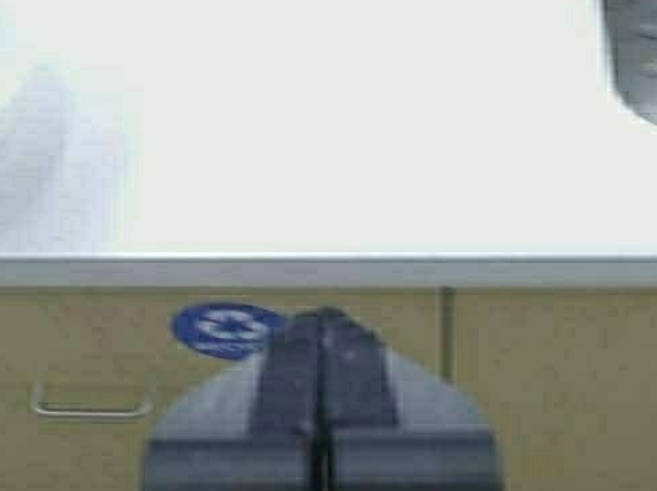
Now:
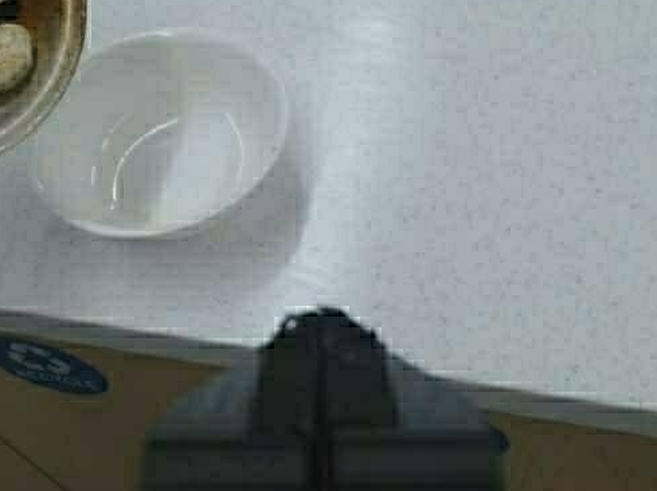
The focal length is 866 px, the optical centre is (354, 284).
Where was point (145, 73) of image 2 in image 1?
out of view
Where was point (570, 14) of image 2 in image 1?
out of view
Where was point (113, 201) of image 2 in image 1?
out of view
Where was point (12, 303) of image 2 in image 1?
out of view
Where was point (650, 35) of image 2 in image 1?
out of view
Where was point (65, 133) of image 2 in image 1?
out of view
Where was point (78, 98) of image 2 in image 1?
out of view
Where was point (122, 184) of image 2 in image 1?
out of view
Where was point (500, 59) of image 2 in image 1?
out of view
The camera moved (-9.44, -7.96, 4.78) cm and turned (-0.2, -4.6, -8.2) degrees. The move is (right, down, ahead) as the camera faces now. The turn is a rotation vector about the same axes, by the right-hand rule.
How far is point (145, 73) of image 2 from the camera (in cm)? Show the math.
Match in image 1: out of view, so can't triangulate
Estimated depth ≈ 48.9 cm
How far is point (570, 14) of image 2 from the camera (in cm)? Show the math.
Match in image 1: out of view, so can't triangulate
Estimated depth ≈ 52.3 cm
